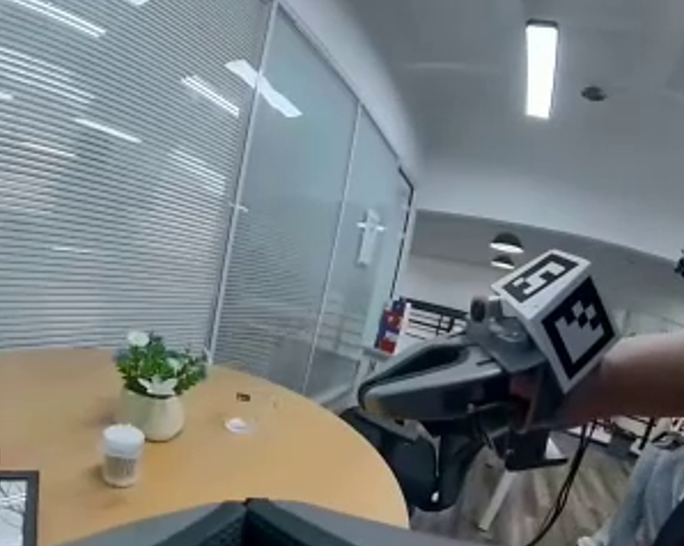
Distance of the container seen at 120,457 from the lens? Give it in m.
0.34 m.

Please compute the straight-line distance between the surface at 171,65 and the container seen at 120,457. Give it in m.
1.31 m.

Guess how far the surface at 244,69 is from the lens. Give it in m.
1.44 m.

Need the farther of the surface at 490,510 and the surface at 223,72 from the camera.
The surface at 490,510.

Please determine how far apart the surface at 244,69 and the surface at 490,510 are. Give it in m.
2.43 m.

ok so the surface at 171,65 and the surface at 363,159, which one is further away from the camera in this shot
The surface at 363,159.

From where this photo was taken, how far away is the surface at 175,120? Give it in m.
1.15 m.

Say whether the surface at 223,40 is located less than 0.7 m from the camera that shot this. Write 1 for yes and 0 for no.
0

